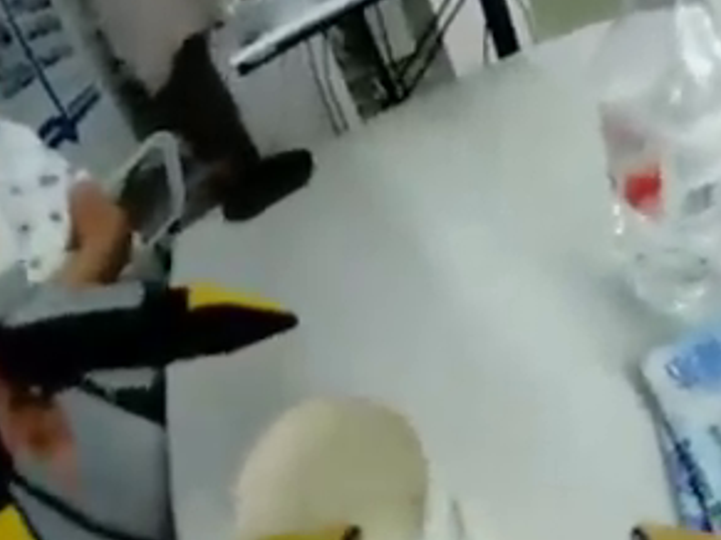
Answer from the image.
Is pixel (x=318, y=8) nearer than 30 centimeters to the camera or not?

Nope.

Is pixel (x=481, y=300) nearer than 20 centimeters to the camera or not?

Nope.

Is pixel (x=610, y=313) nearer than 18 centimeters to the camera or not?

Nope.

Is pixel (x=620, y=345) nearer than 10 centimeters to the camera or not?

Nope.

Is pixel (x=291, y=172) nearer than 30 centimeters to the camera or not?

Nope.

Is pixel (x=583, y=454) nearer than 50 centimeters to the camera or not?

Yep.

